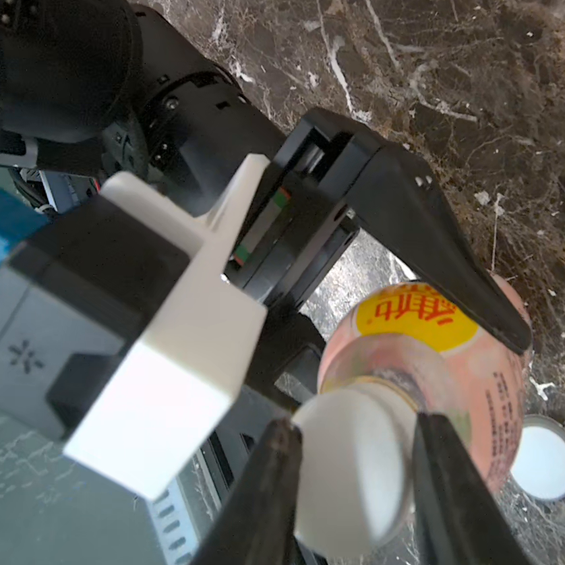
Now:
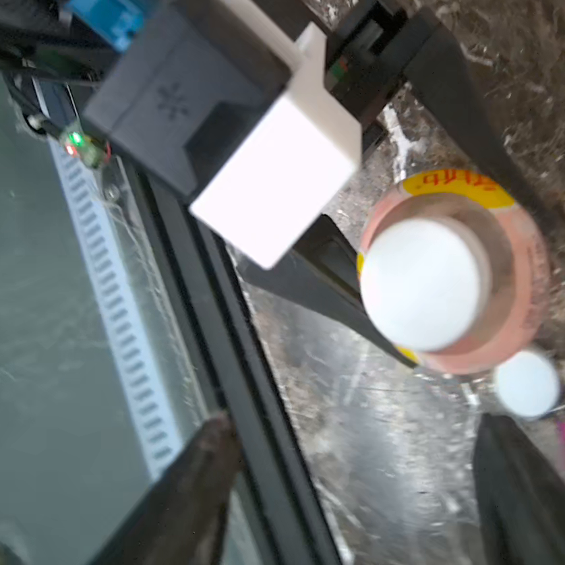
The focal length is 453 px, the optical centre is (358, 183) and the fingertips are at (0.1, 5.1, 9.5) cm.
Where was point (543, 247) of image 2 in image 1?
[520, 357]
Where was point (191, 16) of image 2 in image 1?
[32, 272]
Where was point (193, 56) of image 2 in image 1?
[40, 312]
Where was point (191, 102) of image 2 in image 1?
[44, 355]
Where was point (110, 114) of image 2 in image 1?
out of view
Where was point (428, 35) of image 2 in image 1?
[368, 159]
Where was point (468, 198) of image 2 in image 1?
[417, 340]
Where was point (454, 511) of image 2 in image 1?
out of view
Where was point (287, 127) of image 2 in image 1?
[147, 371]
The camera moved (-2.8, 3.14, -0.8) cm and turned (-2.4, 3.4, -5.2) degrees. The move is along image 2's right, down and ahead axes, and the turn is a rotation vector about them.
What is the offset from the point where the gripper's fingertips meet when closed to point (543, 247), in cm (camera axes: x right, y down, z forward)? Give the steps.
Same point in image 1: (520, 357)
Lens distortion: small
With the camera's turn undone = (520, 357) rotated by (2.4, -3.4, 5.2) degrees = (473, 345)
Disparity in y = 345 − 247 = 98 px
Pixels from centre = 345 − 183 = 162 px
Depth = (focal length × move down − pixels from centre × move ahead) ÷ disparity = (453 × 3.14 − 162 × (-0.8)) ÷ 98 = (1422.42 − (-129.6)) ÷ 98 = 1552.02 ÷ 98 = 15.8 cm
Right of the camera = (x − centre x) × depth ÷ focal length = (543 − 358) × 15.8 ÷ 453 = 6.5 cm
Down from the camera = (y − centre y) × depth ÷ focal length = (247 − 183) × 15.8 ÷ 453 = 2.2 cm
From the fingertips = (right, down, depth) − fingertips = (6.5, 2.2, 15.8) − (0.1, 5.1, 9.5) = (6.4, -2.9, 6.3) cm
Between the fingers? no
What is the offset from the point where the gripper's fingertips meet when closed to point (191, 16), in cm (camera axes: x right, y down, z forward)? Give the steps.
Same point in image 1: (32, 272)
Lens distortion: small, but non-square pixels can throw off triangulation
Depth by eye ≈ 7.9 cm
Right of the camera ≈ -2.9 cm
Down from the camera ≈ -2.7 cm
From the fingertips = (right, down, depth) − fingertips = (-2.9, -2.7, 7.9) − (0.1, 5.1, 9.5) = (-3.0, -7.8, -1.6) cm
Between the fingers? no
